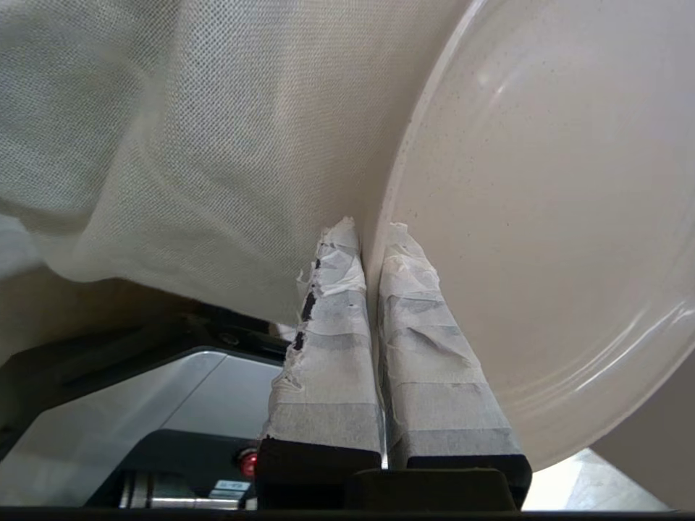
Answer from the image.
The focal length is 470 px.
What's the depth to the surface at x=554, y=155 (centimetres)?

The camera is 17.6 centimetres from the surface at x=554, y=155.

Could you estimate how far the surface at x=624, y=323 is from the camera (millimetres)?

Maybe 222 millimetres.

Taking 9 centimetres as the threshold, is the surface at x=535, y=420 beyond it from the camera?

yes

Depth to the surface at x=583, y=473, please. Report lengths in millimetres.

Estimated at 1630 millimetres.

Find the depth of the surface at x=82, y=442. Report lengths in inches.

I'd estimate 15.9 inches.

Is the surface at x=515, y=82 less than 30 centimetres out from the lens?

yes

